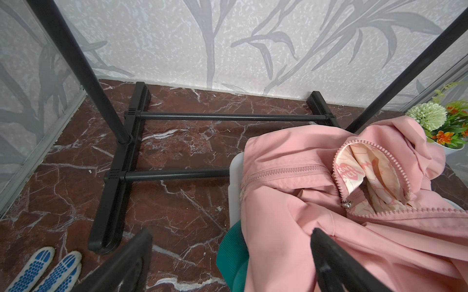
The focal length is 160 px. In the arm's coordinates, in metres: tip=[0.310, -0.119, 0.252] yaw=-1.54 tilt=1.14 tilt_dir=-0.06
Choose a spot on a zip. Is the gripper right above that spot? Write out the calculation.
Zip: at (346, 204)
Going straight down, the gripper lands at: (207, 266)
Gap right in the image: about 0.160 m
Gap up in the image: about 0.052 m
Image right, in the arm's axes = (cos(yaw), sin(yaw)) = (cos(-1.54), sin(-1.54)) = (0.031, -1.000)
Image up, in the arm's axes = (-sin(yaw), cos(yaw)) = (1.000, 0.031)
Move = gap right * image right + gap up * image up = 0.160 * (0.031, -1.000) + 0.052 * (1.000, 0.031) = (0.057, -0.158) m
Target = tip + move = (0.310, -0.119) + (0.057, -0.158) = (0.367, -0.277) m
Length of the move = sqrt(0.057^2 + (-0.158)^2) = 0.168 m
Lined up (within 0.02 m)? 0.168 >= 0.02, so no
